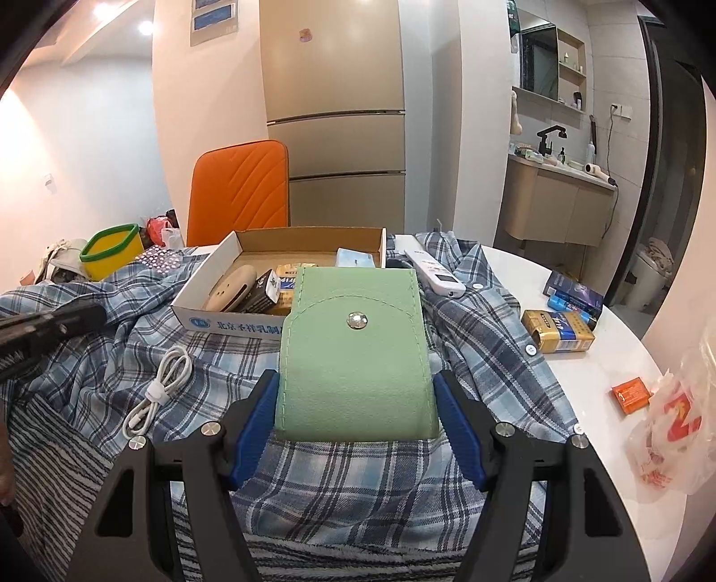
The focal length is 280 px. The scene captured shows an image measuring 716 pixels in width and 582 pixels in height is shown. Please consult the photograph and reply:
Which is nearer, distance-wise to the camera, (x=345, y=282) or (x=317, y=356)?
(x=317, y=356)

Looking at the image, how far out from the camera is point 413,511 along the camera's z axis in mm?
132

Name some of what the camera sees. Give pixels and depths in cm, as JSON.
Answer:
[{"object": "plaid shirt", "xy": [483, 340], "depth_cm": 23.1}, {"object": "green pouch", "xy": [354, 358], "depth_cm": 12.3}]

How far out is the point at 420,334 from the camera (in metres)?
0.133

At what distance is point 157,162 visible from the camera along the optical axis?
234.6cm

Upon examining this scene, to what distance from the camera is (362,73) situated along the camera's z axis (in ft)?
2.403

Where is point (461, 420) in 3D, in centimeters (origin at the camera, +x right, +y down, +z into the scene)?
(3.5, 4.0, 8.1)

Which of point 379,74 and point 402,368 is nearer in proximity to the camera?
point 402,368

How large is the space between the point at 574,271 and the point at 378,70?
191.0 centimetres

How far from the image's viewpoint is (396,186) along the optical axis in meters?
1.014

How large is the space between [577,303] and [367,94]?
0.941m

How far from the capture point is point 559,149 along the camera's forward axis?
3.903 ft

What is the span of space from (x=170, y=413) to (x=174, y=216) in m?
2.921

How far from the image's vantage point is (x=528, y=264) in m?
0.395

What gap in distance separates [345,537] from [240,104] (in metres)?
1.757

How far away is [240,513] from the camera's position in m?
0.129

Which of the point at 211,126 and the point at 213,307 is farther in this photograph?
the point at 211,126

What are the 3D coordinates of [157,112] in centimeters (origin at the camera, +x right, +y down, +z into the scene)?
(-127.6, -120.7, 107.2)
